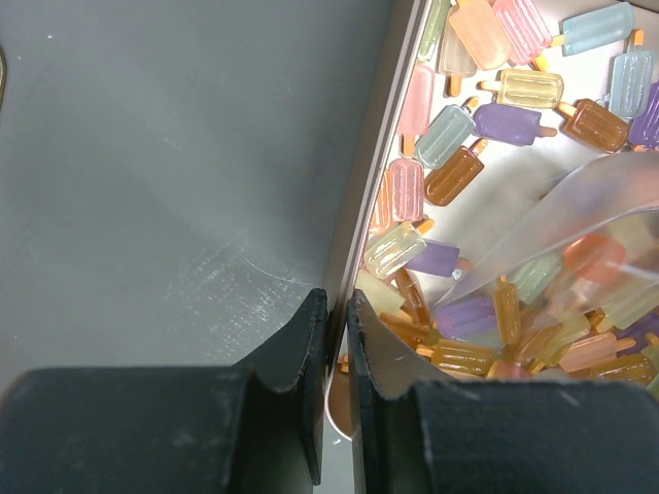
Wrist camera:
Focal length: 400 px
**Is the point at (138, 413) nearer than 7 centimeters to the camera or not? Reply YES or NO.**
YES.

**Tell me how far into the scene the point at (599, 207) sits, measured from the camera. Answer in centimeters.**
16.6 centimeters.

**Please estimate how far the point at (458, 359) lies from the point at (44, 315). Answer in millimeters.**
192 millimeters.

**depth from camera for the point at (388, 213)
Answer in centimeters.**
17.4 centimeters.

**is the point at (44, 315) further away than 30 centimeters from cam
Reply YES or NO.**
NO.

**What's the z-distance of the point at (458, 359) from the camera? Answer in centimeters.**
18.4 centimeters.

